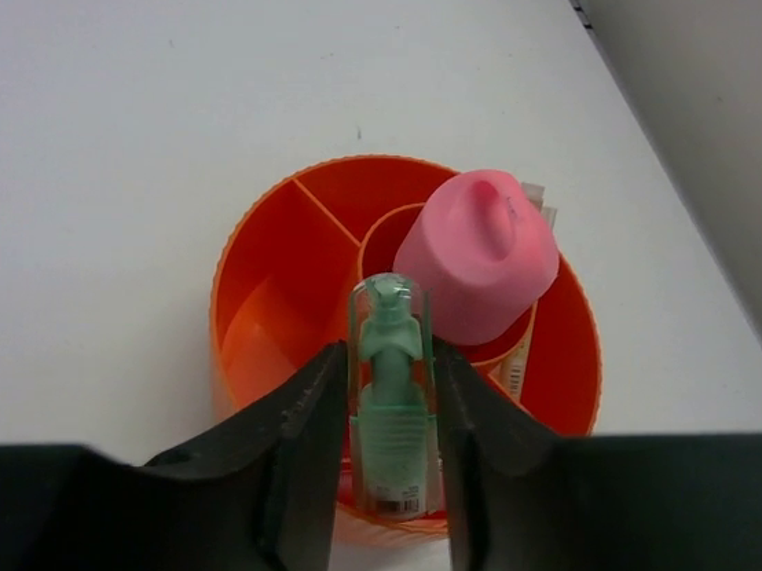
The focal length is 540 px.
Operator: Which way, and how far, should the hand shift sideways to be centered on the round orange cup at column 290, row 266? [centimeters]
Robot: 4.4 centimeters left.
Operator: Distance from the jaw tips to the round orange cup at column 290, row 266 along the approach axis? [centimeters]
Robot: ~7.1 centimeters.
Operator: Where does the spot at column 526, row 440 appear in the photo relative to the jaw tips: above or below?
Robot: Below.
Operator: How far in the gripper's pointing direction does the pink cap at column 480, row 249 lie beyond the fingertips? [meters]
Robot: ~0.016 meters.
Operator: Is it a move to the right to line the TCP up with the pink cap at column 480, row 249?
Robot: Yes.
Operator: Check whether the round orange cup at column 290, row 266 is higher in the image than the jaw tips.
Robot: Yes.
